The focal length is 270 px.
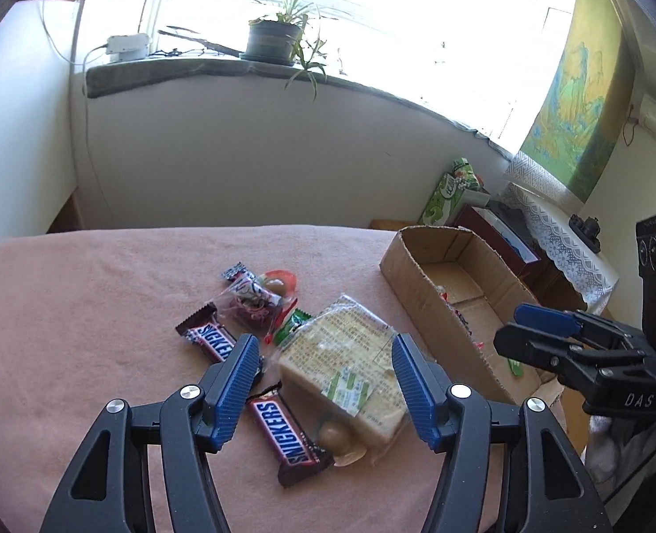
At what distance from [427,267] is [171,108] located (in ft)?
2.05

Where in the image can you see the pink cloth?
(88, 306)

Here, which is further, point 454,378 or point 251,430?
point 454,378

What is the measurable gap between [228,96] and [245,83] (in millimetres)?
48

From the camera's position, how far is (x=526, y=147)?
0.85 meters

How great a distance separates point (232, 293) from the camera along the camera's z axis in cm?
22.2

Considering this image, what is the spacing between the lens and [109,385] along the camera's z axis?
149 mm

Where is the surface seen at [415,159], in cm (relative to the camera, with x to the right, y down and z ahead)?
(28.7, -35.0, 81.3)

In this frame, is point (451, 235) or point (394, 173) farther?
point (394, 173)

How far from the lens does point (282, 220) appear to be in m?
0.81

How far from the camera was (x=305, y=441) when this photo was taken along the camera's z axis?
15.6 centimetres

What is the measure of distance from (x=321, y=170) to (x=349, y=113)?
0.18 m

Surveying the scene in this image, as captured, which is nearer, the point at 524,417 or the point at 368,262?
the point at 524,417

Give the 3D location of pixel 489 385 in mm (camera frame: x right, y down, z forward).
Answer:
(137, 100, 185)

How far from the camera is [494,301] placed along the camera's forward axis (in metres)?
0.34

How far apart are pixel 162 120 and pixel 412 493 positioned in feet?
2.49

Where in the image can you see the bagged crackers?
[344, 363]

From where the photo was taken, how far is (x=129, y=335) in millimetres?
187

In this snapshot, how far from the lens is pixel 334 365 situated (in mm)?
190
